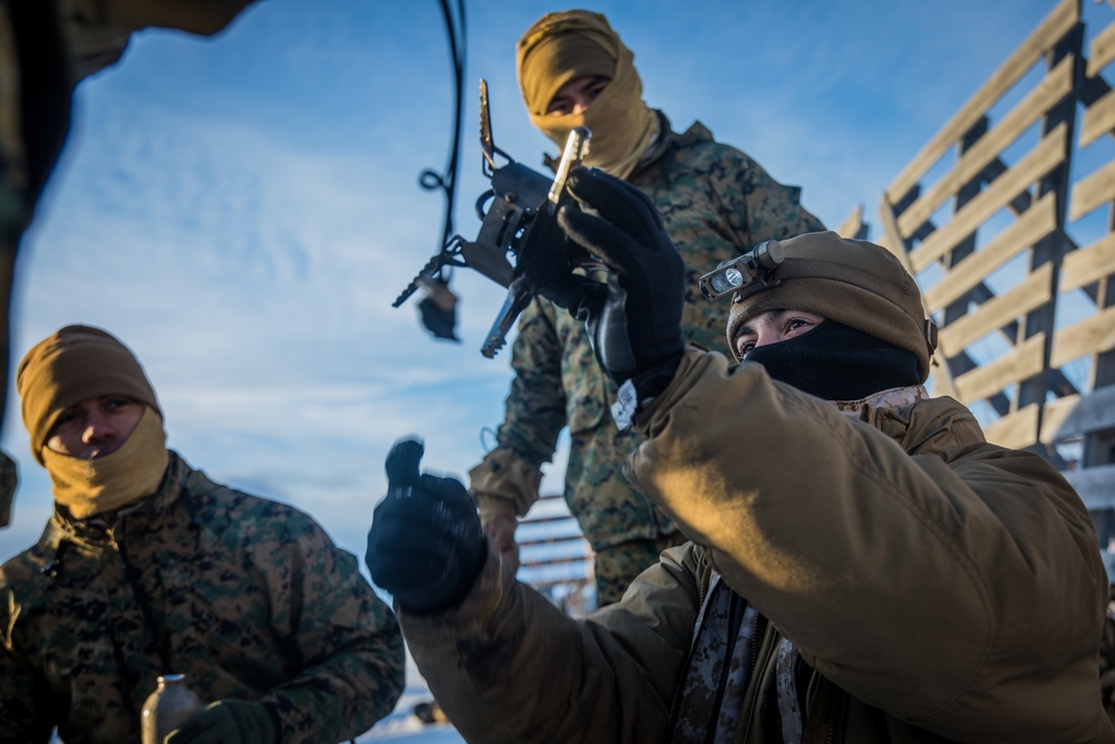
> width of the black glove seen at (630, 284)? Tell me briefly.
Somewhere near 0.13 metres.
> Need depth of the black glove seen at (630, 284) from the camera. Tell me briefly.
It's about 1.16 metres away.
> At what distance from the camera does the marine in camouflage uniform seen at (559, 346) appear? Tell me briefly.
That's 2.31 metres.
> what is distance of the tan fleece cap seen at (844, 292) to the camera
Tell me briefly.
Looks like 1.44 metres.
